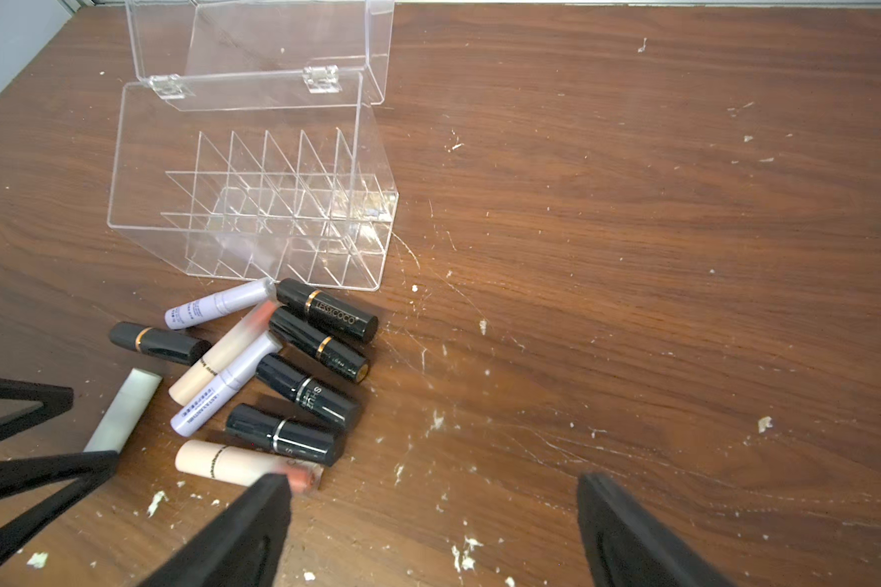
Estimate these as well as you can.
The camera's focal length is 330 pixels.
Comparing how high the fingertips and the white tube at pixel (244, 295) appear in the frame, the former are lower.
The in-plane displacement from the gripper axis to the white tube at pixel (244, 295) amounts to 140 millimeters to the left and 29 millimeters down.
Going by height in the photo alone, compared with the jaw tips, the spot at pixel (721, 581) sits lower.
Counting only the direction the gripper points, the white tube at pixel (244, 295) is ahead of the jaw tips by 176 millimeters.
